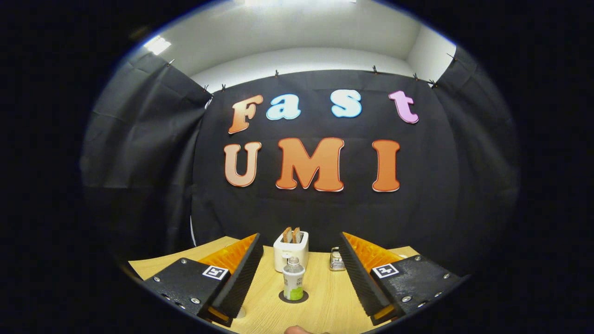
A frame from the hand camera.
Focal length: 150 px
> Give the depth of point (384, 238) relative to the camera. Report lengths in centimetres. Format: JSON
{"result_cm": 65}
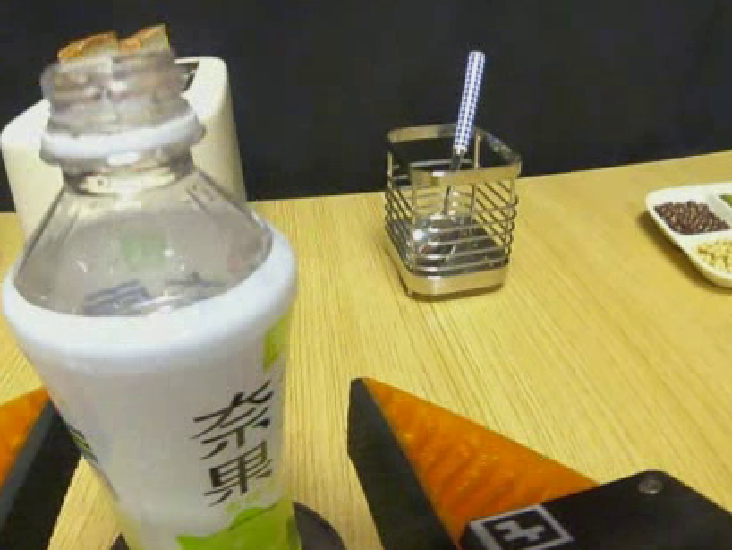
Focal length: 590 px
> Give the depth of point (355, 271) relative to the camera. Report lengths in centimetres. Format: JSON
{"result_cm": 35}
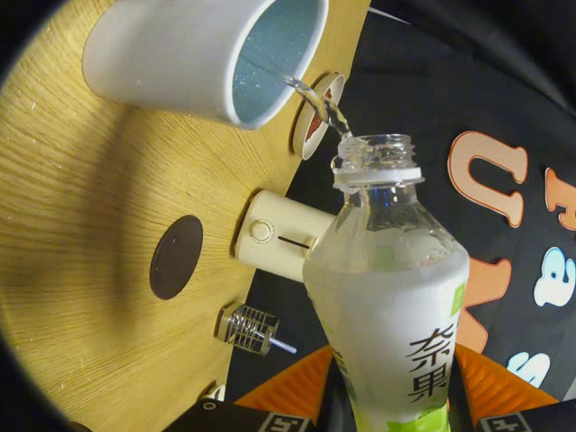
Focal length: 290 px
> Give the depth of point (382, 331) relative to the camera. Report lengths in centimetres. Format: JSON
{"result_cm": 8}
